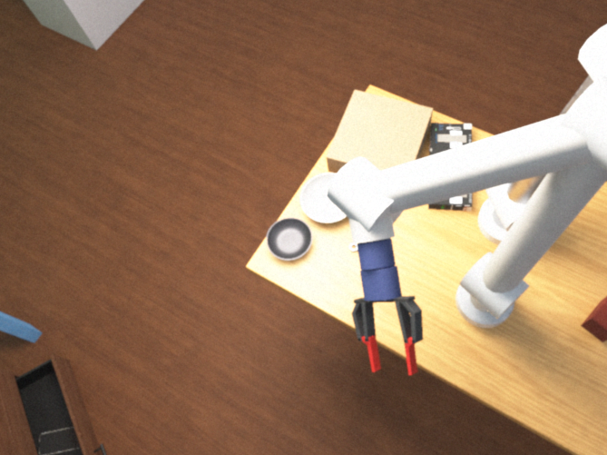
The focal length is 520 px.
far object the bowl @ 289,238 vs the surface at 272,213	The surface at 272,213.
z offset the surface at 386,418 from the box @ 379,133	1.7 ft.
the box @ 379,133 → the surface at 289,7 length	5.5 ft.
camera range to the surface at 336,235	4.1 ft.
which farther the surface at 356,143 or the surface at 274,40	The surface at 274,40.
distance from camera to the surface at 289,7	8.8 ft.
